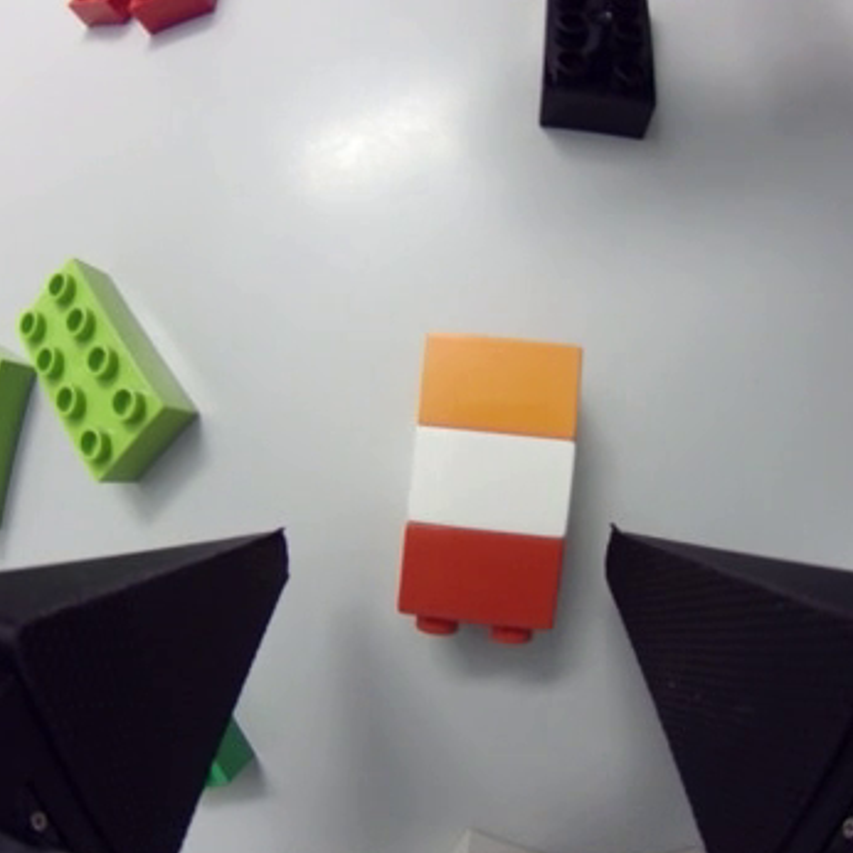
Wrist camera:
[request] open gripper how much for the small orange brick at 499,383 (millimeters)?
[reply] 18 mm
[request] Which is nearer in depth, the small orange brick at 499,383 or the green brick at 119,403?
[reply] It's the small orange brick.
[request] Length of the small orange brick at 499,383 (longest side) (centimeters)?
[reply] I'd put the small orange brick at 499,383 at 3.1 cm.
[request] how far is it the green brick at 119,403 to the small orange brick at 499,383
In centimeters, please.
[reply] roughly 9.9 cm
